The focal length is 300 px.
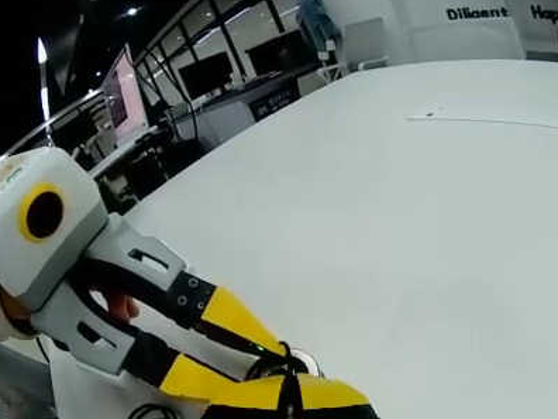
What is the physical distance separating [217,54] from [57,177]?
2.864 meters

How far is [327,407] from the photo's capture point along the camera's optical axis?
0.247ft

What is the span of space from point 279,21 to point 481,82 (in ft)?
11.400

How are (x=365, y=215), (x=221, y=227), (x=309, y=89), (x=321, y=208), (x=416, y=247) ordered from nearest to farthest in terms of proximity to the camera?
(x=416, y=247), (x=365, y=215), (x=321, y=208), (x=221, y=227), (x=309, y=89)

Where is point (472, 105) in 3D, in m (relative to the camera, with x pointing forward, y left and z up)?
(0.380, -0.303, 0.172)

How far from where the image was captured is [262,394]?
0.274ft

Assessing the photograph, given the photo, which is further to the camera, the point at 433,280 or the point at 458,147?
the point at 458,147

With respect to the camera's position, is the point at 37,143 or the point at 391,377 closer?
the point at 391,377

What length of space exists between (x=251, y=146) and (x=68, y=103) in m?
5.632

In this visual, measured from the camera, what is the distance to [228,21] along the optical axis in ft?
11.876

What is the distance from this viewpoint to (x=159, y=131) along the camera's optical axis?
2.345 feet

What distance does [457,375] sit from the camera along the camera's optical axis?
10.7 centimetres

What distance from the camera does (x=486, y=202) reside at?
0.199 meters

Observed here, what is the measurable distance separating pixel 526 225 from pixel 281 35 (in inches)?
127.46

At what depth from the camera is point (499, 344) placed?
0.354 ft

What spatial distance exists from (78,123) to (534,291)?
402.0 cm

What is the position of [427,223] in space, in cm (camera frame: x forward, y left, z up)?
(20.8, -11.3, -0.9)

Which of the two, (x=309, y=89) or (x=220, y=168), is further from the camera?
(x=309, y=89)

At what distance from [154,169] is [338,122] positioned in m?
3.362

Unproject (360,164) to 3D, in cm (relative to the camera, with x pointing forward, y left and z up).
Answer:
(33.7, -9.4, 5.3)

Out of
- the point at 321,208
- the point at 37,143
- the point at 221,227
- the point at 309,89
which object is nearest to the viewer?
the point at 321,208

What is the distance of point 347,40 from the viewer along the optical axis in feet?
6.803

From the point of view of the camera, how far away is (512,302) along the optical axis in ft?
0.403
